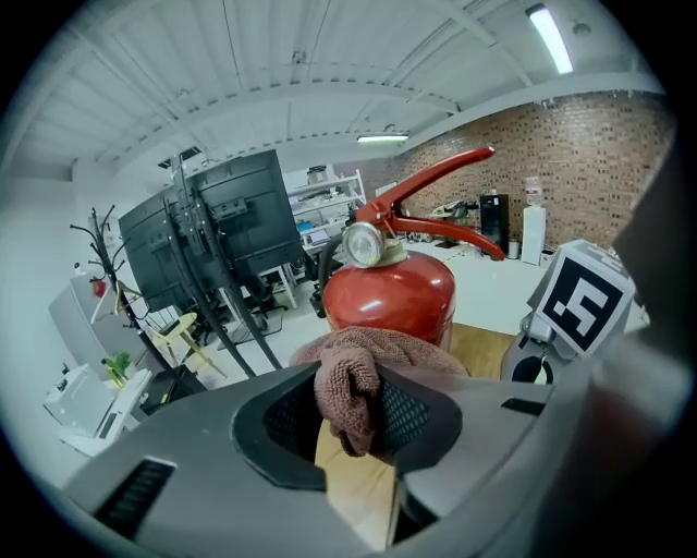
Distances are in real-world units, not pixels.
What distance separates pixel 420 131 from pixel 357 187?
213.0cm

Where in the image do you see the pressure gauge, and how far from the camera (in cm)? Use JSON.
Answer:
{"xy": [363, 245], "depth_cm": 12.1}

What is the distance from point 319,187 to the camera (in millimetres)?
3166

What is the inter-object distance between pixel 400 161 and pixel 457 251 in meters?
2.964

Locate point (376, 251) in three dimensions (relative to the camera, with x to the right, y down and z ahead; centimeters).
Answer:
(2.4, -1.6, 11.8)

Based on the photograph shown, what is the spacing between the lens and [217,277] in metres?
0.806

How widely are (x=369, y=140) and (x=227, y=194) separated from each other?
3.250 m

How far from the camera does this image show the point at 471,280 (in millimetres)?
1977

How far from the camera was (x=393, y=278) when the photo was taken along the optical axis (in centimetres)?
11.5

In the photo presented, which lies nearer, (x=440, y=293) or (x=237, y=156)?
(x=440, y=293)

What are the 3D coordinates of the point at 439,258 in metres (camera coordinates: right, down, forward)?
(1.842, -0.281, 2.891)

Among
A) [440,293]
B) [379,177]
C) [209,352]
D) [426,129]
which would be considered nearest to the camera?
[440,293]

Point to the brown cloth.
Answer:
(352, 381)

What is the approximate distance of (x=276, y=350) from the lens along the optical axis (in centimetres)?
165.5

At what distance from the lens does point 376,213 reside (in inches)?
4.67

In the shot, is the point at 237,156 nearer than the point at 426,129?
Yes

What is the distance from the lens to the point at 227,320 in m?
2.472

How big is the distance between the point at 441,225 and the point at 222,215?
96.8cm

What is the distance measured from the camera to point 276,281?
10.124 ft
